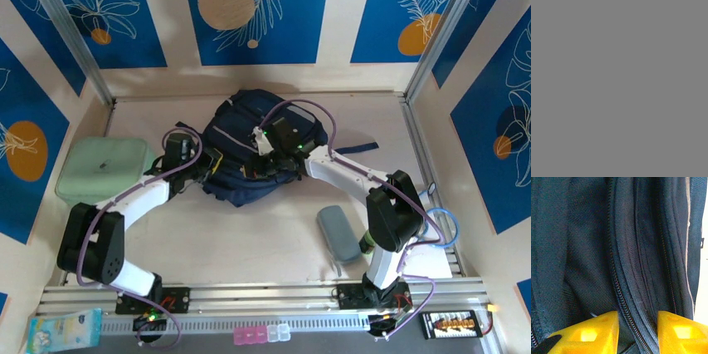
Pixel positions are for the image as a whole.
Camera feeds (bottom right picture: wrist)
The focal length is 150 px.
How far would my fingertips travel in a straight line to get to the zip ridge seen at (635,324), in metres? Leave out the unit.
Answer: 0.005
